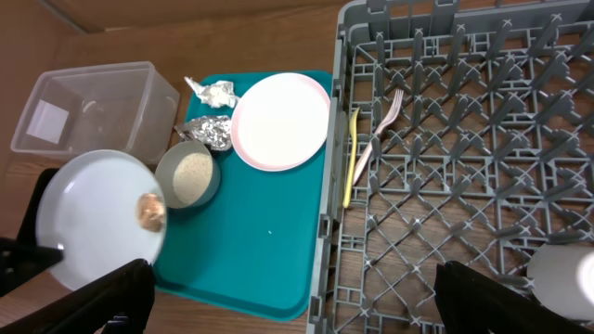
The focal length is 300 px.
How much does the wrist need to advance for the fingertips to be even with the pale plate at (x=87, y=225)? 268 millimeters
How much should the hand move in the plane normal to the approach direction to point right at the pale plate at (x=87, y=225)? 288 millimeters left, 177 millimeters down
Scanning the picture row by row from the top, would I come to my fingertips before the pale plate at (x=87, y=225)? no
